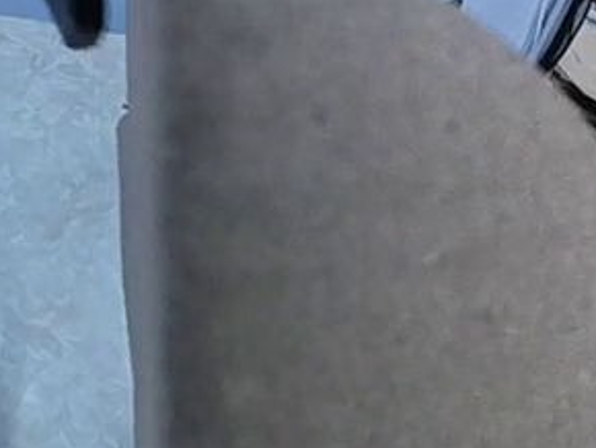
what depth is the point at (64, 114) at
470 mm
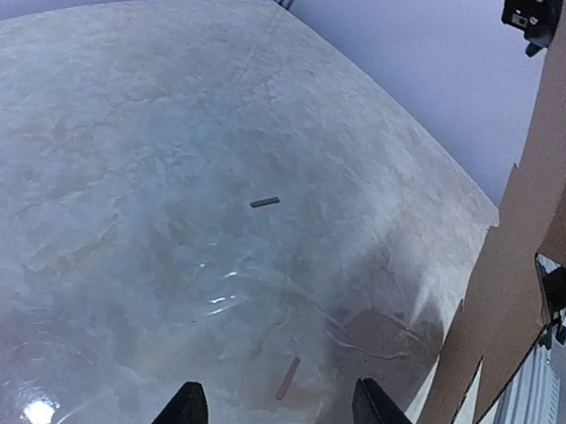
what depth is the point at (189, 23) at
451 mm
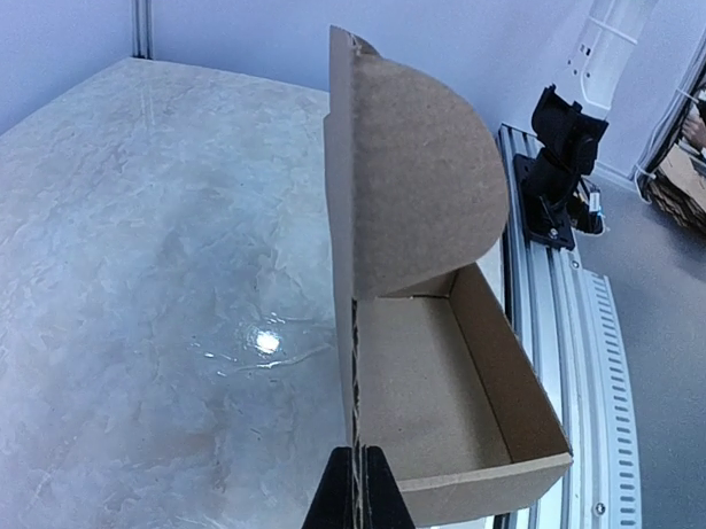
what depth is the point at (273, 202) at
410 mm
